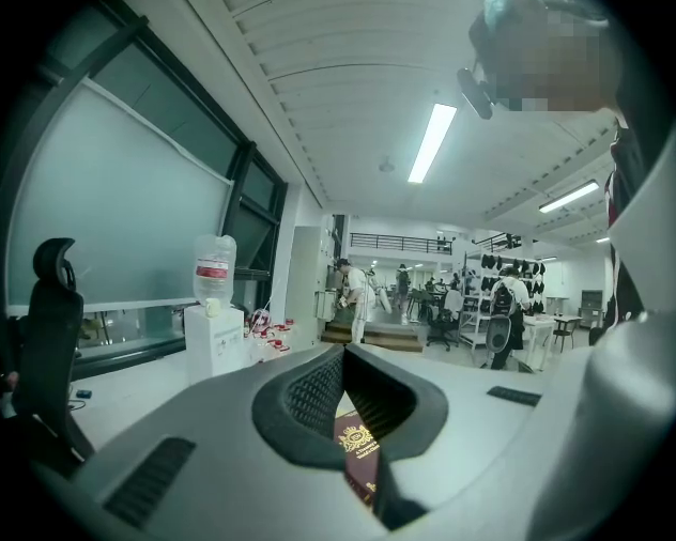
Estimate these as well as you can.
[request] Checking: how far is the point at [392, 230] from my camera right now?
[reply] approximately 4819 millimetres
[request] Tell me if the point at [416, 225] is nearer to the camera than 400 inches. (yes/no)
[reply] yes
